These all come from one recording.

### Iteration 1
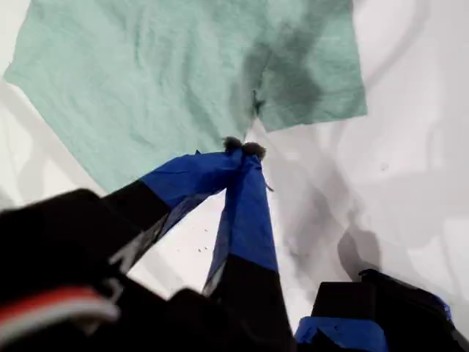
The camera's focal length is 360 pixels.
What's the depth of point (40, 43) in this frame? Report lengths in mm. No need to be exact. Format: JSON {"answer_mm": 375}
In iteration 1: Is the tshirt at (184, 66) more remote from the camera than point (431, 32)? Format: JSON {"answer": true}

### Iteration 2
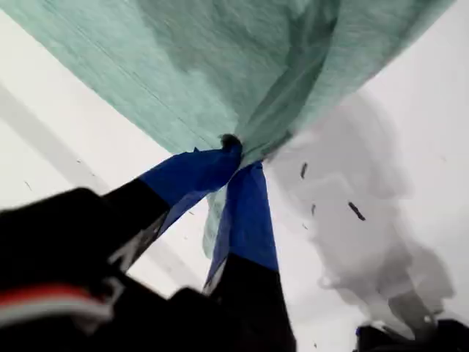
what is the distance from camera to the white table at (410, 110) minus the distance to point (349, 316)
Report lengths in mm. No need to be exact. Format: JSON {"answer_mm": -122}
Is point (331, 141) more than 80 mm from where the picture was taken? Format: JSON {"answer": true}
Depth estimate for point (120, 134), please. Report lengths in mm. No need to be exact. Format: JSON {"answer_mm": 233}
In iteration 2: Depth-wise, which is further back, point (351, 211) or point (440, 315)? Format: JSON {"answer": "point (440, 315)"}
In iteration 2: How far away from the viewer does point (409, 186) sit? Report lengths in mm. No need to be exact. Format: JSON {"answer_mm": 192}
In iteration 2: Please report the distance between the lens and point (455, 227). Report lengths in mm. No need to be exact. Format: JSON {"answer_mm": 200}
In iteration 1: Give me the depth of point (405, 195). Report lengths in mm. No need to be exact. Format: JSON {"answer_mm": 282}
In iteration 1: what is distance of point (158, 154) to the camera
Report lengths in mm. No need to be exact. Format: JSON {"answer_mm": 362}
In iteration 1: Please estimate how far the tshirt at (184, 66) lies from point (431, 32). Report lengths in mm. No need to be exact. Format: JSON {"answer_mm": 193}
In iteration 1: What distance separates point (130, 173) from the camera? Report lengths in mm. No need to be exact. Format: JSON {"answer_mm": 382}
